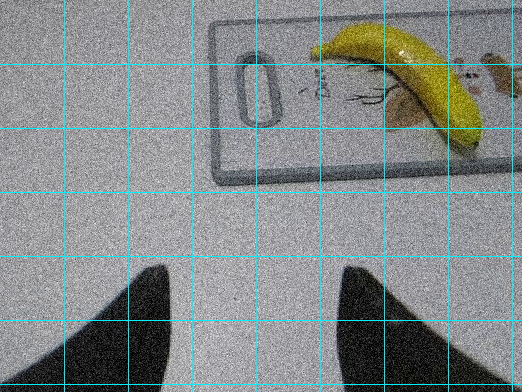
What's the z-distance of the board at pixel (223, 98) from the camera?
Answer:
18.6 inches
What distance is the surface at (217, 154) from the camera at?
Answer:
16.9 inches
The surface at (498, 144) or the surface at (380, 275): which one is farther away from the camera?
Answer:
the surface at (498, 144)
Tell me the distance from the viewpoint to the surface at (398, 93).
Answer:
18.4 inches
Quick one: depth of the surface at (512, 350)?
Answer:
13.1 inches
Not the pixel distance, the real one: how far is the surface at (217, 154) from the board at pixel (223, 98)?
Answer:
2.8 inches
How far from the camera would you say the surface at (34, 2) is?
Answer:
23.1 inches
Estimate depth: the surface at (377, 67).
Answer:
19.4 inches
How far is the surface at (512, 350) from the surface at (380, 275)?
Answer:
3.7 inches
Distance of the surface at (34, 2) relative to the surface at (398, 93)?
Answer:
17.7 inches
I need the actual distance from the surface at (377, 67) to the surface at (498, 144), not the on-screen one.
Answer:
5.4 inches
